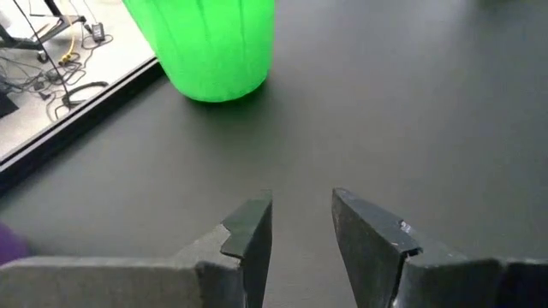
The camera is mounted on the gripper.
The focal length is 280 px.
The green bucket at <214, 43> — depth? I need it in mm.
239 mm
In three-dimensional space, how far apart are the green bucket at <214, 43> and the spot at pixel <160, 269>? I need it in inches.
9.3 in
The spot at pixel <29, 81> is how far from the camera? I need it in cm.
204.6 cm
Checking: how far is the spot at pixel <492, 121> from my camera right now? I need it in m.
0.263 m
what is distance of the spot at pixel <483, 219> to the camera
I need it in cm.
19.9 cm
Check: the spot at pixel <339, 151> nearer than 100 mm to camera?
No
